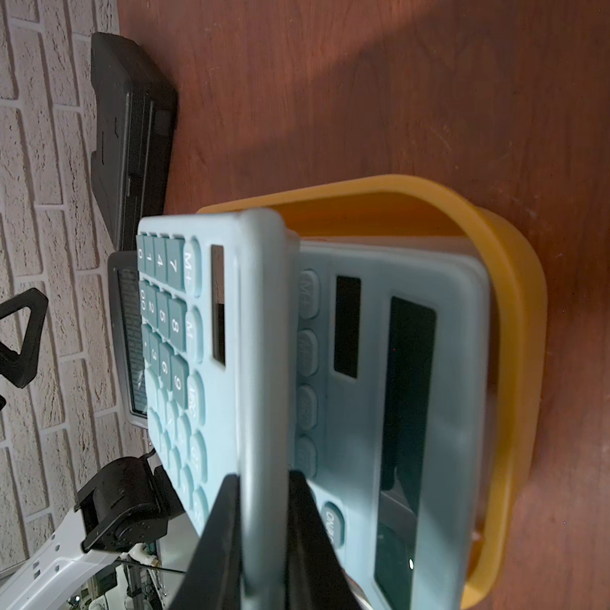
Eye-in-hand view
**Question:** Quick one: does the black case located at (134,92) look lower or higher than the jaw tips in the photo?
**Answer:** Higher.

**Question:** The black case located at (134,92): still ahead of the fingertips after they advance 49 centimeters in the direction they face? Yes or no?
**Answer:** No.

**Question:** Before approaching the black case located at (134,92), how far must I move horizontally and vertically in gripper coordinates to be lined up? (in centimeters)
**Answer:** left by 14.8, then up by 11.0

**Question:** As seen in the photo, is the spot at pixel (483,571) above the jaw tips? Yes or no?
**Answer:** No.

